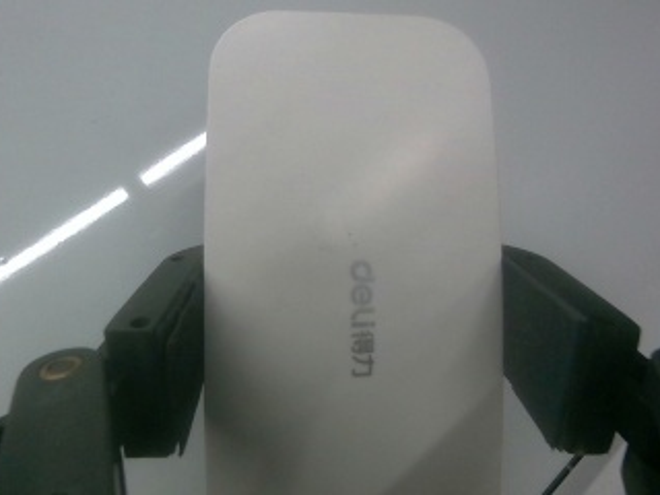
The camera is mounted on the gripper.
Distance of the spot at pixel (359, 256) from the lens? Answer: 0.091 m.
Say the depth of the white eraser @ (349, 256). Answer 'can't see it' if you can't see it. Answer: 0.090 m.
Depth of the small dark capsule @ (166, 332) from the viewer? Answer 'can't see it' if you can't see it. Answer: can't see it
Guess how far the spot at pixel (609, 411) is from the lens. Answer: 0.073 m.
